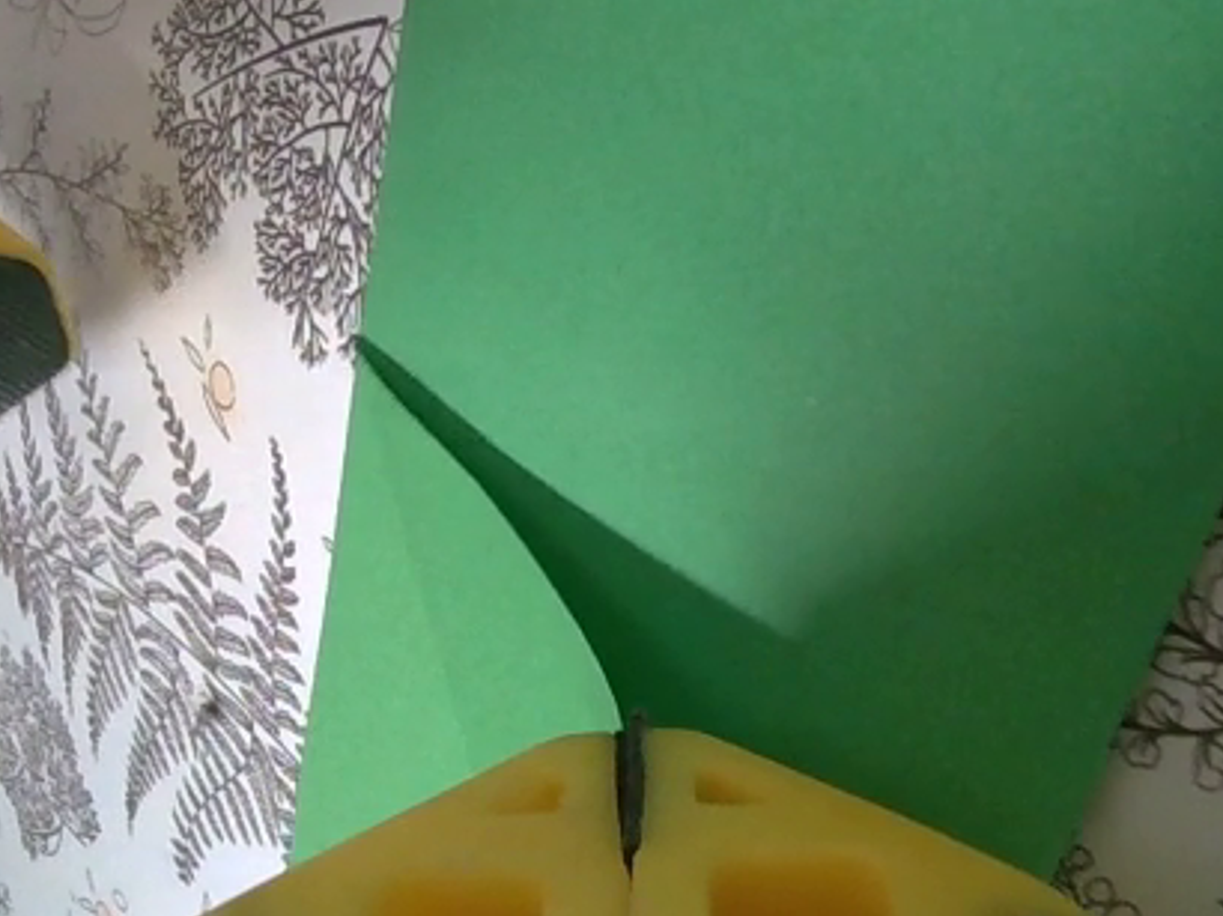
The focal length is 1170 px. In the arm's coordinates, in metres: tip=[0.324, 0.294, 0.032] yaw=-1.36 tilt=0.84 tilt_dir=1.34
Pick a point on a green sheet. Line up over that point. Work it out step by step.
Green sheet: at (920, 19)
Spot straight below the gripper: (766, 722)
Offset right in the image ≈ 0.015 m
Offset up in the image ≈ 0.060 m
Image right, in the arm's axes = (cos(yaw), sin(yaw)) = (cos(-1.36), sin(-1.36)) = (0.209, -0.978)
Image up, in the arm's axes = (-sin(yaw), cos(yaw)) = (0.978, 0.209)
Move = offset right × image right + offset up × image up = 0.015 × (0.209, -0.978) + 0.060 × (0.978, 0.209) = (0.062, -0.002) m
Goal = tip + move = (0.324, 0.294) + (0.062, -0.002) = (0.386, 0.292) m
Distance to move = √(0.062² + (-0.002)²) = 0.062 m
Lined up before moving (within 0.02 m)? 0.062 ≥ 0.02, so no
